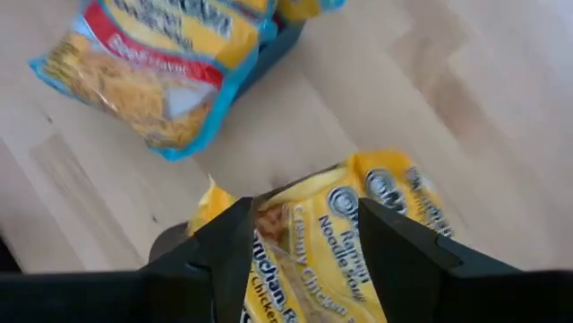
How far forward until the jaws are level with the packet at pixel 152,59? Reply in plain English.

Approx. 4.1 inches.

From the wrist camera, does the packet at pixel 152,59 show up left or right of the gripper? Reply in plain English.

My answer: left.

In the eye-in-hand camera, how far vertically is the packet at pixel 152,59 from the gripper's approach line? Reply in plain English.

Go 2.0 inches up.

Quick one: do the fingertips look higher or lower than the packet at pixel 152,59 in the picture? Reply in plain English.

In the picture, the fingertips appear lower than the packet at pixel 152,59.

